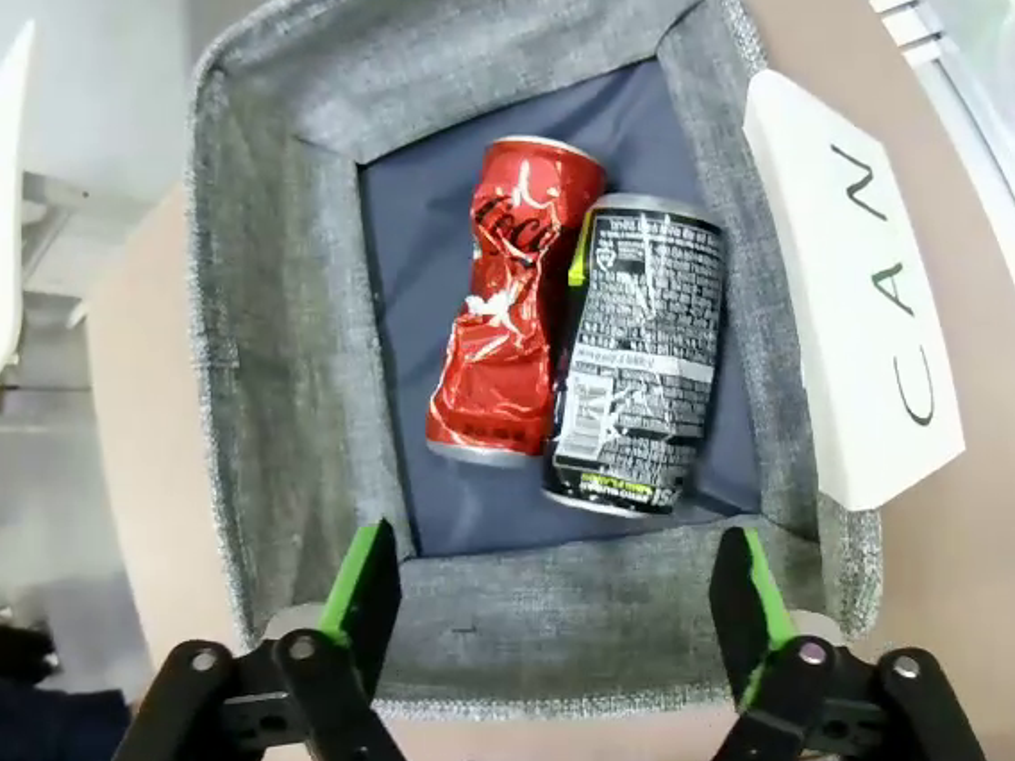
Query: With x increasing to the right across the image, is the x-coordinate of the red can at pixel 488,415 less than that of the dark can at pixel 647,268?
Result: Yes
Query: If the robot clears objects from right to left in the image, which does it pick first, the dark can at pixel 647,268 or the red can at pixel 488,415?
Result: The dark can
